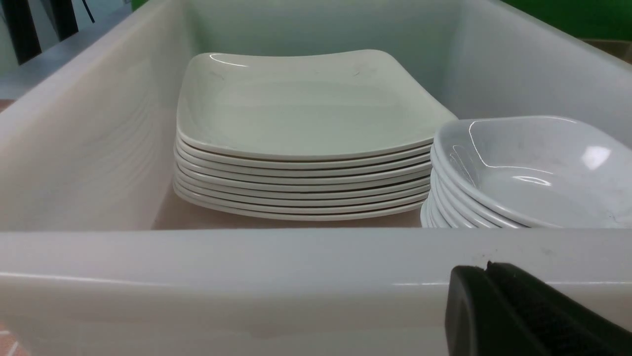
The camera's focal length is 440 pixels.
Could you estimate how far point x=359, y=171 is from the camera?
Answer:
34.2 centimeters
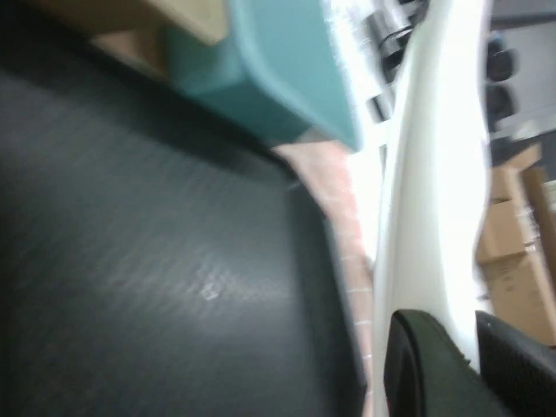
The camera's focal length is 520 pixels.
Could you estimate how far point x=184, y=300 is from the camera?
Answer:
35.4 centimeters
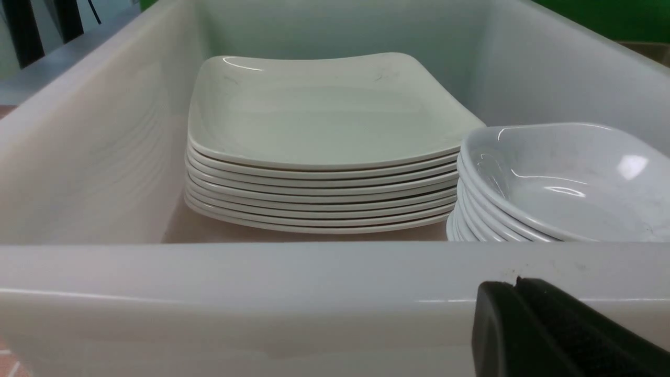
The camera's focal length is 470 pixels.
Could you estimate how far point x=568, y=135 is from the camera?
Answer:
30.1 centimeters
